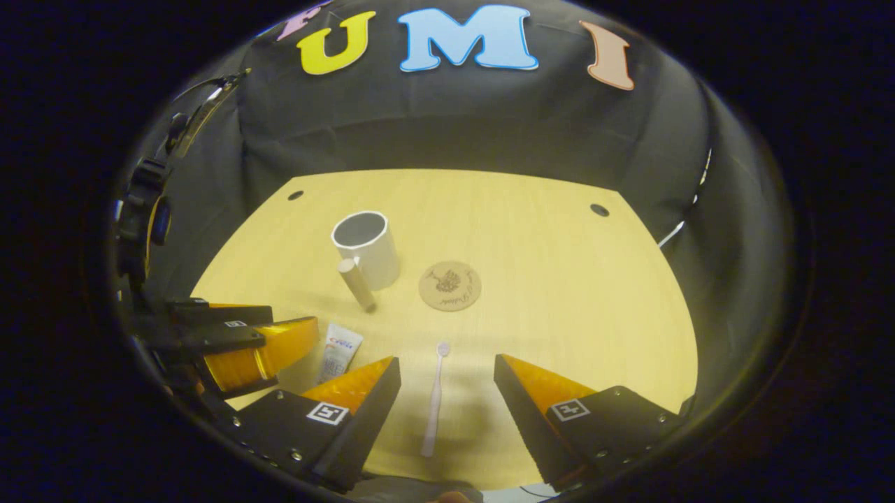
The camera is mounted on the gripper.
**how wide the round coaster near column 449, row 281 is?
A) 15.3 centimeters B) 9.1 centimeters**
B) 9.1 centimeters

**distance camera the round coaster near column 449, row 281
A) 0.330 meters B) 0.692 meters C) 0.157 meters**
A) 0.330 meters

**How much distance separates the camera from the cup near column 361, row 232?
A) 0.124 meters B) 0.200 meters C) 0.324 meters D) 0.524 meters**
C) 0.324 meters

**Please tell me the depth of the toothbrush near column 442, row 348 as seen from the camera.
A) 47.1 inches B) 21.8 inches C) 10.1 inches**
C) 10.1 inches

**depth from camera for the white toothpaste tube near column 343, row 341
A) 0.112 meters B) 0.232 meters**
B) 0.232 meters

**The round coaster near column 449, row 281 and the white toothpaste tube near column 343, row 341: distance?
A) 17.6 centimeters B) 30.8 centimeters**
A) 17.6 centimeters

